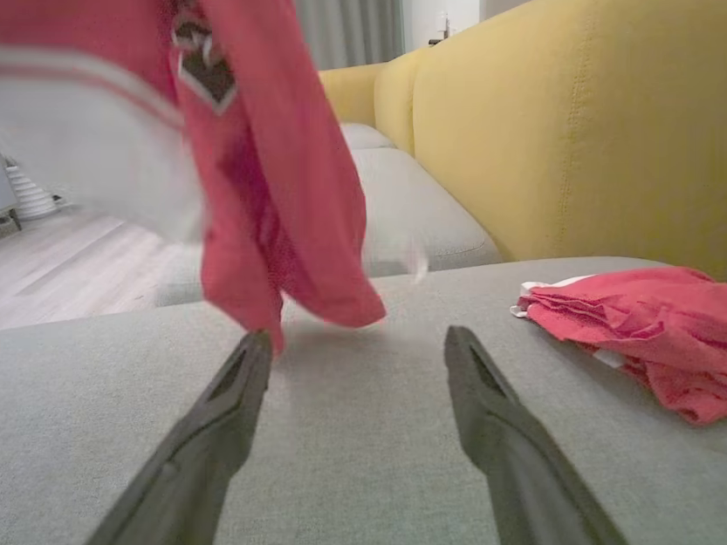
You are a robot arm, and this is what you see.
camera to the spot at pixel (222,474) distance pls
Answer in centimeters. 7.6 centimeters
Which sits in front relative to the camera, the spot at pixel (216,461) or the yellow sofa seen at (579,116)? the spot at pixel (216,461)
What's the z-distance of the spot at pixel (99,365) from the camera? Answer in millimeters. 341 millimeters
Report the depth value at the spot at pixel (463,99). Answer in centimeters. 94.0 centimeters
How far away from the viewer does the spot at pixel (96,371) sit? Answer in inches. 13.1 inches
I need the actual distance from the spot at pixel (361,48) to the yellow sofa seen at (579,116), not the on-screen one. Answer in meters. 3.228 meters
